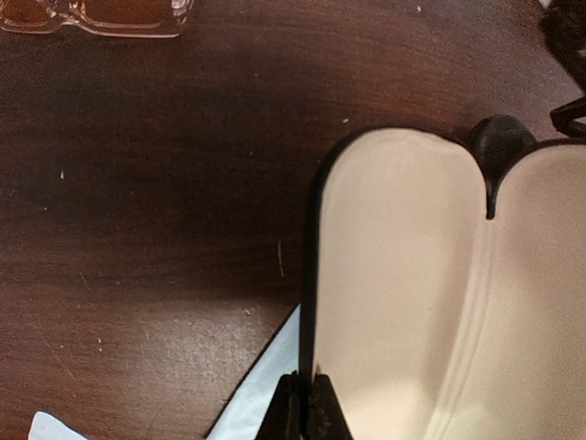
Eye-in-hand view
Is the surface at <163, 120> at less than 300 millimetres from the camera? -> yes
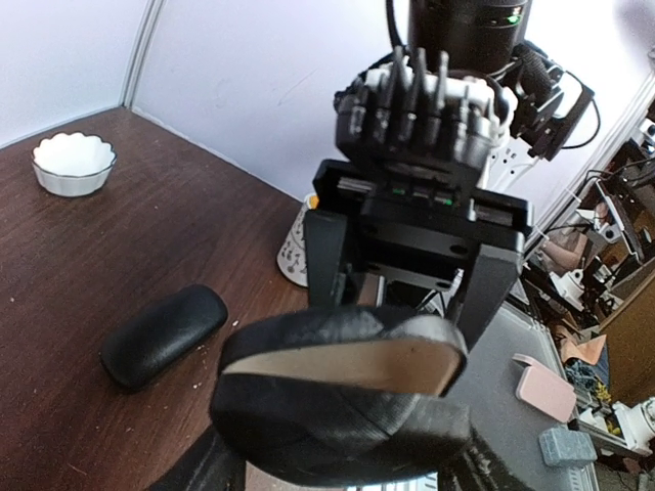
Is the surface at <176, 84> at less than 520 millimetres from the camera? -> no
